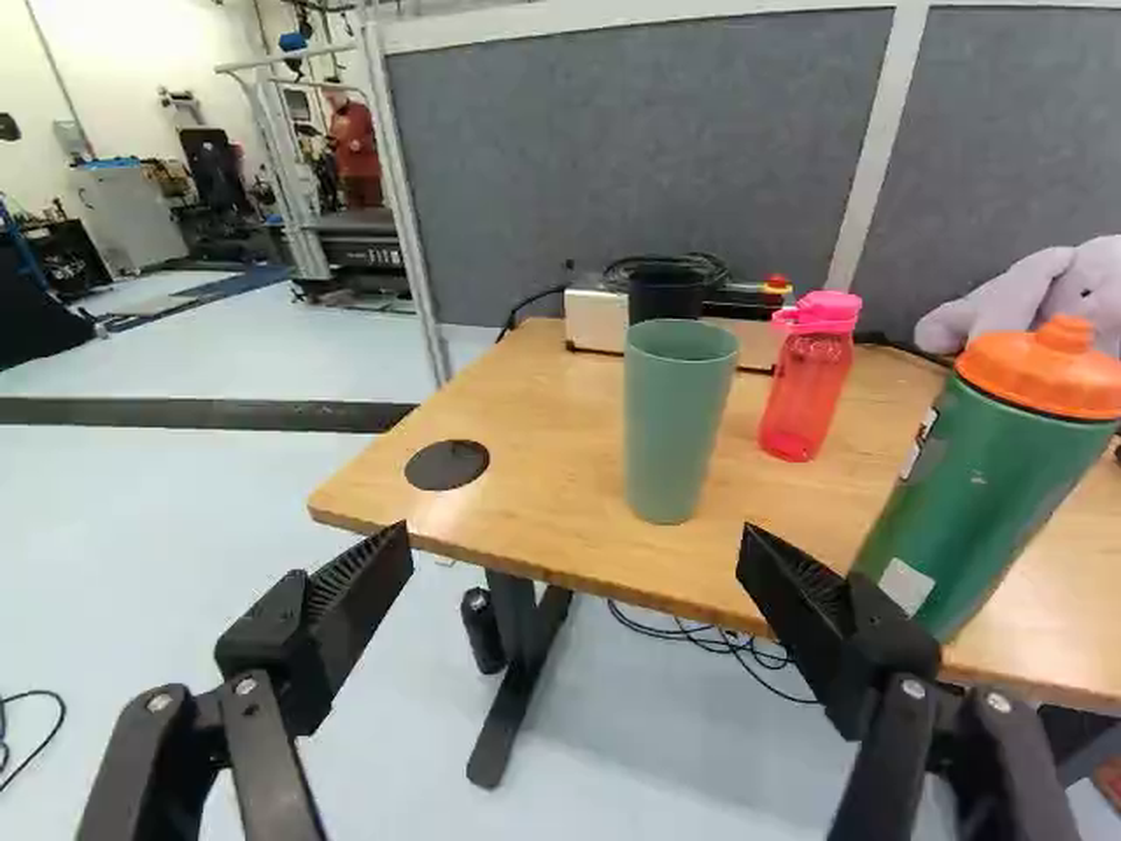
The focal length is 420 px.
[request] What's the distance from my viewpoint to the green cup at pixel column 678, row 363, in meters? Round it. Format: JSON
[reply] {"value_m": 0.29}
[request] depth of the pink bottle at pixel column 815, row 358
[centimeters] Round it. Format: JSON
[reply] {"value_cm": 40}
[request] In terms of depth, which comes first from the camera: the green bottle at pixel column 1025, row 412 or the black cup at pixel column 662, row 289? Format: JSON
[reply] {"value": "green bottle"}
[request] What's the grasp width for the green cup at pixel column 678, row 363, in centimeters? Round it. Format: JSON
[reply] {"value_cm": 7}
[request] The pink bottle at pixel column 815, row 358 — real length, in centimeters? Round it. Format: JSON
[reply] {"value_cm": 17}
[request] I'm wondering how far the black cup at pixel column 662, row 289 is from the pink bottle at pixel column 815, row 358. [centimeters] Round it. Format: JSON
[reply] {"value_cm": 17}
